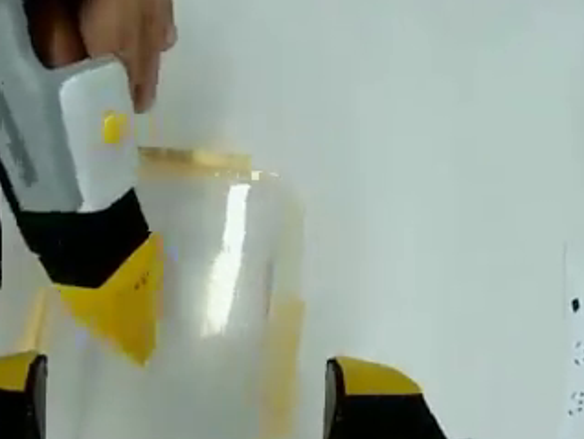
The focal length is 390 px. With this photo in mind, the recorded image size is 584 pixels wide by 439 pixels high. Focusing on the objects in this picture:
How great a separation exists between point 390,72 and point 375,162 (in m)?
0.089

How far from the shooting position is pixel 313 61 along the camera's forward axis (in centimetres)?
29.2

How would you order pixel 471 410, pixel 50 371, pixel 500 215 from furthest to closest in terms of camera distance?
1. pixel 500 215
2. pixel 471 410
3. pixel 50 371

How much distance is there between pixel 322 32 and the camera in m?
0.305

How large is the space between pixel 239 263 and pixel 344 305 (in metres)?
0.069

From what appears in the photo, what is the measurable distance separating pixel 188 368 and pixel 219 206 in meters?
0.101

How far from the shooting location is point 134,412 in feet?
0.628

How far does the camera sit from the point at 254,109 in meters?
0.268

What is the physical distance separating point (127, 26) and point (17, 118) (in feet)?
0.115

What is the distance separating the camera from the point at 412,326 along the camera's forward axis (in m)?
0.236

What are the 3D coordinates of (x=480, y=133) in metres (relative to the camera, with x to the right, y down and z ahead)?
(0.164, -0.065, 0.296)

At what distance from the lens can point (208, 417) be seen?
19.8 cm

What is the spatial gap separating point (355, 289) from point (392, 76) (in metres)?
0.175

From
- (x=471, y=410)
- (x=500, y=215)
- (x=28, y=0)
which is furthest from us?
(x=500, y=215)

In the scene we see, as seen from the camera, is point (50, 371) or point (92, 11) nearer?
point (92, 11)

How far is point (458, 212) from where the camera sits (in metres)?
0.268

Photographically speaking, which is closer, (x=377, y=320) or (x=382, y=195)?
(x=377, y=320)

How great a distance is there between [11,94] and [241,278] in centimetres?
18.2

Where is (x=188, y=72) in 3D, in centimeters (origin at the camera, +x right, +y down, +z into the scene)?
(-7.6, -11.2, 27.2)

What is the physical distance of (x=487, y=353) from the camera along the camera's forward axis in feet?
0.780

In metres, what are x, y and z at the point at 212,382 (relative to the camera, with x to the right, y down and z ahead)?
(-0.040, 0.095, 0.206)

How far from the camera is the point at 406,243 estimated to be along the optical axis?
0.830 feet
